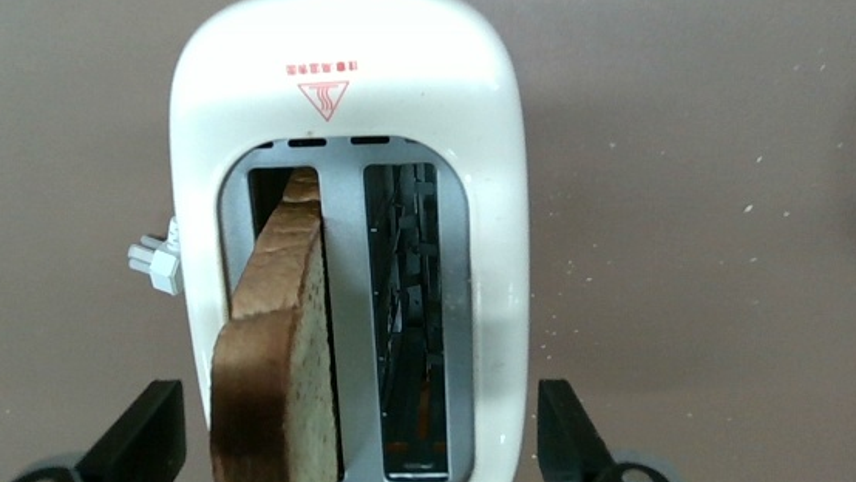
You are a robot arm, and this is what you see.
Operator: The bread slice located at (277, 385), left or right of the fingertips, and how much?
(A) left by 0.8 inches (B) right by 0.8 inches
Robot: A
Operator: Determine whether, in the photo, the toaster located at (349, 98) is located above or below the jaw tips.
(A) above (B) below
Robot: A
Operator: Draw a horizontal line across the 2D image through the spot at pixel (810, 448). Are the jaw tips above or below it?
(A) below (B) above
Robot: B
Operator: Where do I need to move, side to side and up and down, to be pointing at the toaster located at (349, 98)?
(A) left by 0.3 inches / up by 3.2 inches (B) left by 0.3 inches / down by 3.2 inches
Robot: A
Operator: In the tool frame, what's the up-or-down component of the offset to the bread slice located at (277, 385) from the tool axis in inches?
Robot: Up by 0.3 inches.
